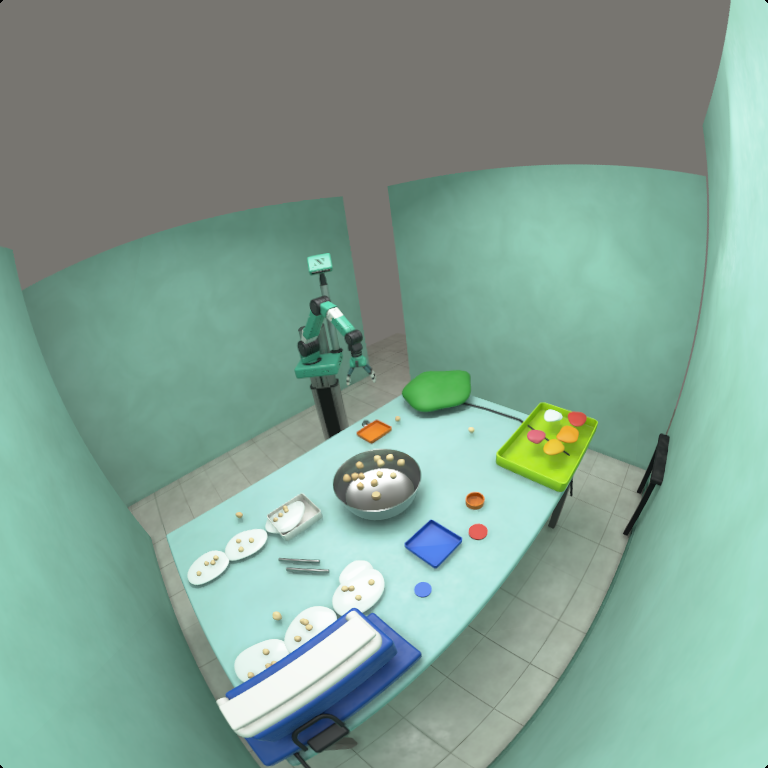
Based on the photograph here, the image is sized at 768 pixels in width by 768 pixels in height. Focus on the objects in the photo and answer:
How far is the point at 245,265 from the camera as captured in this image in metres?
2.67

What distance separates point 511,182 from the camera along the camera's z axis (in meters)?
1.95

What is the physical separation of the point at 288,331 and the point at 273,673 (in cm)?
299.8

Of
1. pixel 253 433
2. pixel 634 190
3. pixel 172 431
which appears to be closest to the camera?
pixel 634 190

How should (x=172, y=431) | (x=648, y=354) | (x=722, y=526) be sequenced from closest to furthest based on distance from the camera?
1. (x=722, y=526)
2. (x=648, y=354)
3. (x=172, y=431)

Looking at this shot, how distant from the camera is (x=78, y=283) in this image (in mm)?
1665

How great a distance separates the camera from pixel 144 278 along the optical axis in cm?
206.8

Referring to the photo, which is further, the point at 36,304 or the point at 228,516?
the point at 36,304

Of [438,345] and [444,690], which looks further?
[438,345]

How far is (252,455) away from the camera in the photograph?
294.3 centimetres

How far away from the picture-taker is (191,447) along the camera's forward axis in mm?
2737

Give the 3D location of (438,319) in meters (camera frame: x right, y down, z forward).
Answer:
(0.527, -0.623, 3.080)

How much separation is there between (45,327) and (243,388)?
2.00 meters

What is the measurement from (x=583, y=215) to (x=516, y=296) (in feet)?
2.80

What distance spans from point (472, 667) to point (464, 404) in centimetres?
150.6

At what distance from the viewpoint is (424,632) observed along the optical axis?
2.666 ft

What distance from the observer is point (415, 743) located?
0.82m

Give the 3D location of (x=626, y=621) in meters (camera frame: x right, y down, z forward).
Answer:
(0.851, 0.834, 0.698)

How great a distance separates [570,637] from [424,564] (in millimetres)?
1074

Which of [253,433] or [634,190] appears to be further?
[253,433]

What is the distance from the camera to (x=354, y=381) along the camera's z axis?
157.12 inches

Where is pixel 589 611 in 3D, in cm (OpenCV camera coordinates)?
(113.3, 125.4, 123.4)

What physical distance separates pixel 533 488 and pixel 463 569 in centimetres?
50.2
